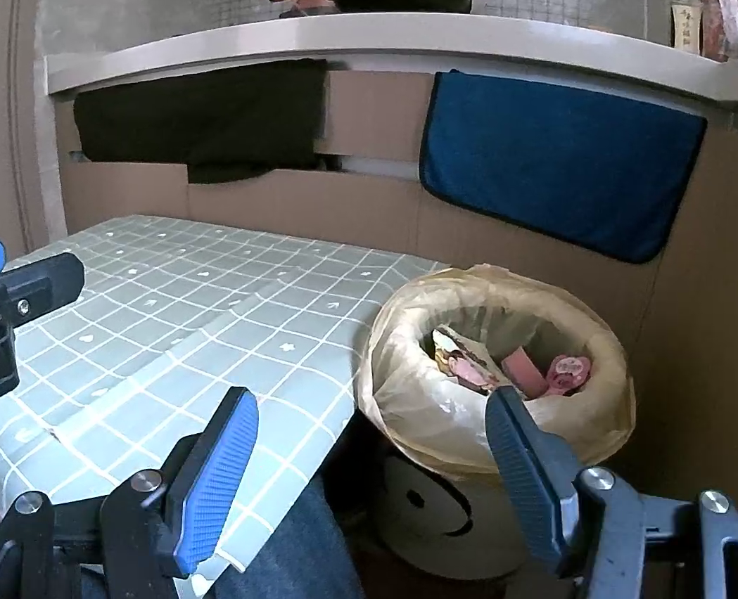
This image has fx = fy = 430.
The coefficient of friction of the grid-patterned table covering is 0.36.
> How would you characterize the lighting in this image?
Dim and uneven, with dark shadows.
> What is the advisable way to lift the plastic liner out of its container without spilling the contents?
Gather the rim closed, then lift slowly.
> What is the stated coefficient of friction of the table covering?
0.36
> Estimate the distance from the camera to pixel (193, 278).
~52.3 cm
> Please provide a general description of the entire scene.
A gripper with blue-padded fingers is positioned near a table covered by a pale cloth with a white grid pattern. Beside the table stands a lined bin containing a few discarded items, including some pink ones. Behind them, a dark cloth and a blue cloth hang against a brown panel beneath a pale ledge.
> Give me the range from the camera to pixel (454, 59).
~50.8 cm
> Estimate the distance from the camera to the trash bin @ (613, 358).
~36.1 cm
